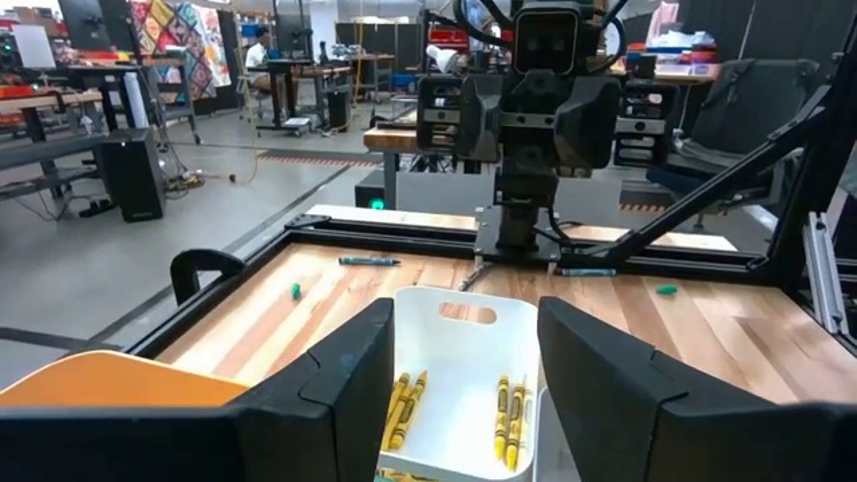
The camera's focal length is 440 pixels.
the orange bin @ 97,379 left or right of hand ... Left
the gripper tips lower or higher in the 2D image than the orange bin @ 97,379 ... Higher
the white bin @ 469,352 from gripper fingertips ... 34.3 cm
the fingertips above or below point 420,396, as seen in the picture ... Above
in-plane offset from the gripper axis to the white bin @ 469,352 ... 2.7 cm right; 19.7 cm down
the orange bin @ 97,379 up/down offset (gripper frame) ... 15.6 cm down
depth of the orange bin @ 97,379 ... 33.1 cm
